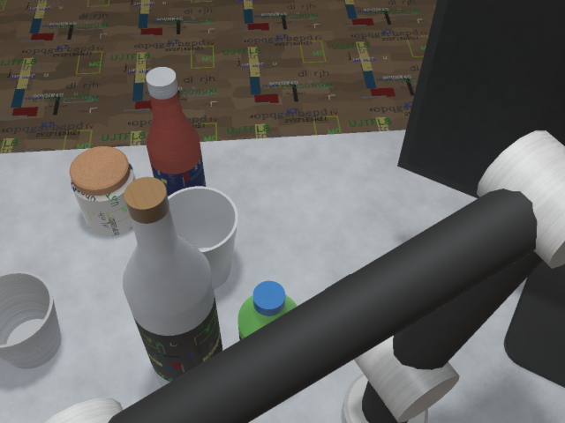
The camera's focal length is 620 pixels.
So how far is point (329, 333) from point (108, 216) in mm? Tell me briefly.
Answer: 430 millimetres or so.
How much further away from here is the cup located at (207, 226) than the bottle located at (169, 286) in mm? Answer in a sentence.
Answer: My estimate is 246 millimetres.
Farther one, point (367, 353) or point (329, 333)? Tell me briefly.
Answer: Looks like point (367, 353).
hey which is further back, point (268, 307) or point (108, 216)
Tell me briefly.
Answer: Point (108, 216).
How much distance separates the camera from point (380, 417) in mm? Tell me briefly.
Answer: 579 millimetres from the camera.
